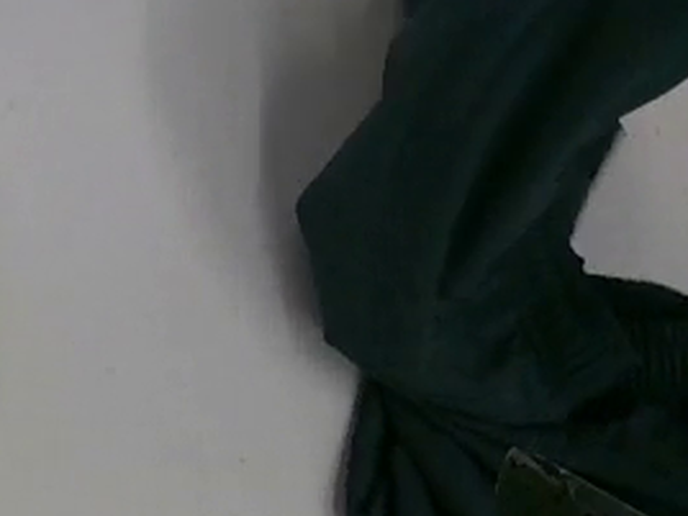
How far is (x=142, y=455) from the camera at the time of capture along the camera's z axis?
38.7 centimetres

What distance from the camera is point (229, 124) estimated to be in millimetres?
468

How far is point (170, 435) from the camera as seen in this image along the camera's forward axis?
1.302 feet

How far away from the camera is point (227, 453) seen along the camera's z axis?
16.13 inches

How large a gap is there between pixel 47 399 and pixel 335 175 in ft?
0.484

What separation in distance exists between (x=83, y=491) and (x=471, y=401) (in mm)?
174

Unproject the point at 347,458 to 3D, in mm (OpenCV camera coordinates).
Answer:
(1, 90, 445)

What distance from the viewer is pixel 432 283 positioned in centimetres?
39.4

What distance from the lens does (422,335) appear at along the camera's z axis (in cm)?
40.6

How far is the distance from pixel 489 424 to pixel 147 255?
171 mm

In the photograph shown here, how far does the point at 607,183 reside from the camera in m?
0.628

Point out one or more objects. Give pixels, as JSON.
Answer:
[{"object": "dark shorts", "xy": [532, 322]}]

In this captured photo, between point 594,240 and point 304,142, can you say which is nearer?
point 304,142

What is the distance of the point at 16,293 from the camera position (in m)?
0.377

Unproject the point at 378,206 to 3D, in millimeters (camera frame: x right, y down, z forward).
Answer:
(12, -19, 396)

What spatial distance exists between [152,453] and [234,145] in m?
0.153
